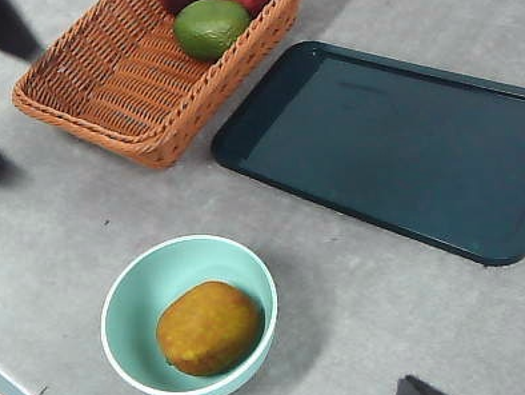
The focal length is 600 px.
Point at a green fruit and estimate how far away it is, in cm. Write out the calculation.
Position in the image: (207, 27)
Edge pixels: (184, 51), (231, 0)
Size in the image = sqrt((231 - 184)^2 + (51 - 0)^2) = 69 px
True size: about 6.2 cm
Distance from the camera = focal length * true size / size in the image = 600 * 6.2 / 69 = 53.9 cm
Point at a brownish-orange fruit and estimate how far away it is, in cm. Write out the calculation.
Position in the image: (207, 332)
Edge pixels: (168, 360), (250, 298)
Size in the image = sqrt((250 - 168)^2 + (360 - 298)^2) = 103 px
True size: about 6.9 cm
Distance from the camera = focal length * true size / size in the image = 600 * 6.9 / 103 = 40.2 cm
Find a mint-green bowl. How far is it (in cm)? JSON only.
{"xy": [185, 260], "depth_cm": 44.1}
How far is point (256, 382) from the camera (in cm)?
41.4
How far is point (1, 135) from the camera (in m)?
0.641
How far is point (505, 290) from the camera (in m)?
0.400
